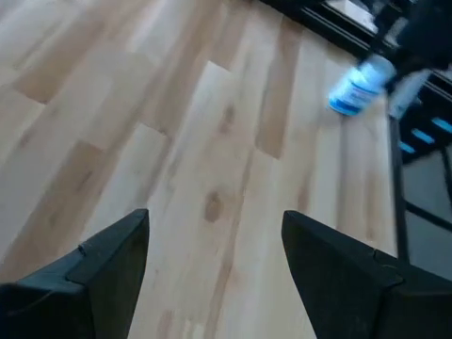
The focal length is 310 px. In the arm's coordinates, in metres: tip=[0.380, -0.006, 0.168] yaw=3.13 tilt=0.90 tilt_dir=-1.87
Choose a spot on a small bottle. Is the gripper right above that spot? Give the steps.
Small bottle: at (358, 88)
Going straight down, the gripper lands at: (134, 291)
Offset right in the image ~ 0.290 m
Offset up in the image ~ 0.284 m
Image right, in the arm's axes = (cos(yaw), sin(yaw)) = (cos(3.13), sin(3.13)) = (-1.000, 0.012)
Image up, in the arm's axes = (-sin(yaw), cos(yaw)) = (-0.012, -1.000)
Move = offset right * image right + offset up * image up = 0.290 * (-1.000, 0.012) + 0.284 * (-0.012, -1.000) = (-0.293, -0.281) m
Target = tip + move = (0.380, -0.006) + (-0.293, -0.281) = (0.087, -0.287) m
Length of the move = sqrt((-0.293)**2 + (-0.281)**2) = 0.406 m
Lined up (within 0.02 m)? 0.406 >= 0.02, so no
